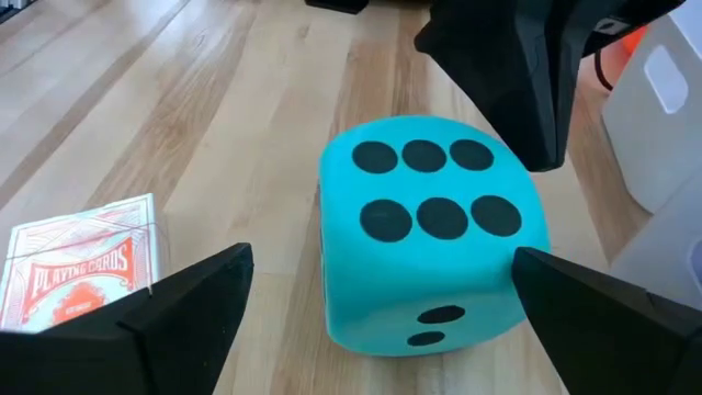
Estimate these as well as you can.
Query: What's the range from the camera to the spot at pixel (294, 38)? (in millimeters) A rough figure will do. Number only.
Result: 340
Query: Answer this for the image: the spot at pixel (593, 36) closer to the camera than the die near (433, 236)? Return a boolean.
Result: False
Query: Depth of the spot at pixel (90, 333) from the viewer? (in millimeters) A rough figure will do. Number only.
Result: 57
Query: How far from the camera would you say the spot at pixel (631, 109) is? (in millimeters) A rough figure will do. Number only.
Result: 249
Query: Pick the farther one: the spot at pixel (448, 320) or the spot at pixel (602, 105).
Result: spot at pixel (602, 105)
